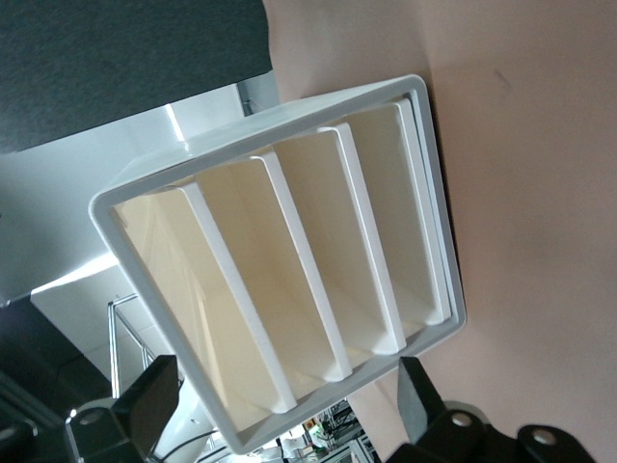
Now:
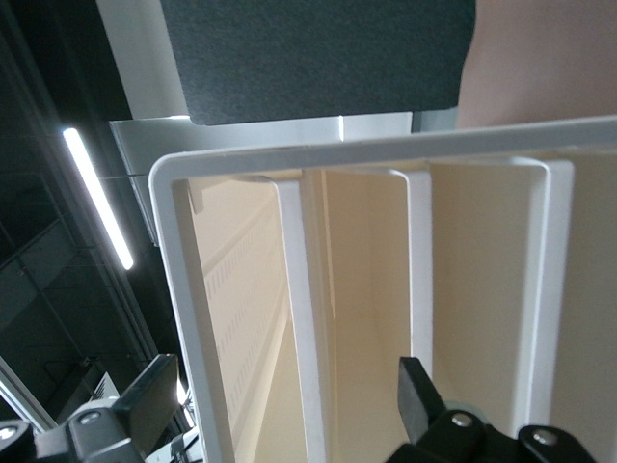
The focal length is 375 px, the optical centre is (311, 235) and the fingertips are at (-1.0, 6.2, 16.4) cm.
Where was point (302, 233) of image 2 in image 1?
[212, 219]
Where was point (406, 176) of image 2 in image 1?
[261, 157]
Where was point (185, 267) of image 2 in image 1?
[142, 273]
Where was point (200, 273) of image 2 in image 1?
[150, 275]
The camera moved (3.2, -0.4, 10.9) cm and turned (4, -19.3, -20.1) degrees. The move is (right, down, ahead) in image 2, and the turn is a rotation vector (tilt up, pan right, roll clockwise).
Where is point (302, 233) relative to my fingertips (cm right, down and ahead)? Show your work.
Same point in image 1: (212, 219)
Lens distortion: small
Corrected for the turn = (212, 219) rotated by (-4, 19.3, 20.1) degrees = (345, 235)
Shift in x = 345 − 302 = 43 px
Pixels from centre = 345 − 311 = 34 px
Depth = (focal length × move right − pixels from centre × move ahead) / shift = (375 × 3.2 − 34 × 10.9) / 43 = (1200 − 370.6) / 43 = 829.4 / 43 = 19.3 cm
Right of the camera = (x − centre x) × depth / focal length = (302 − 311) × 19.3 / 375 = -0.5 cm
Down from the camera = (y − centre y) × depth / focal length = (233 − 235) × 19.3 / 375 = -0.1 cm
From the fingertips = (right, down, depth) − fingertips = (-0.5, -0.1, 19.3) − (-1.0, 6.2, 16.4) = (0.5, -6.3, 2.9) cm
Between the fingers? no
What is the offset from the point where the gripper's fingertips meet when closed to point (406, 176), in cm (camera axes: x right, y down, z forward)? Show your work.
Same point in image 1: (261, 157)
Lens distortion: small
Corrected for the turn = (261, 157) rotated by (-4, 19.3, 20.1) degrees = (412, 192)
Shift in y = 192 − 176 = 16 px
Pixels from centre = 192 − 235 = -43 px
Depth = (focal length × move down − pixels from centre × move ahead) / shift = (375 × (-0.4) − (-43) × 10.9) / 16 = (-150 − (-468.7)) / 16 = 318.7 / 16 = 19.9 cm
Right of the camera = (x − centre x) × depth / focal length = (406 − 311) × 19.9 / 375 = 5.0 cm
Down from the camera = (y − centre y) × depth / focal length = (176 − 235) × 19.9 / 375 = -3.1 cm
From the fingertips = (right, down, depth) − fingertips = (5.0, -3.1, 19.9) − (-1.0, 6.2, 16.4) = (6.0, -9.3, 3.5) cm
Between the fingers? no
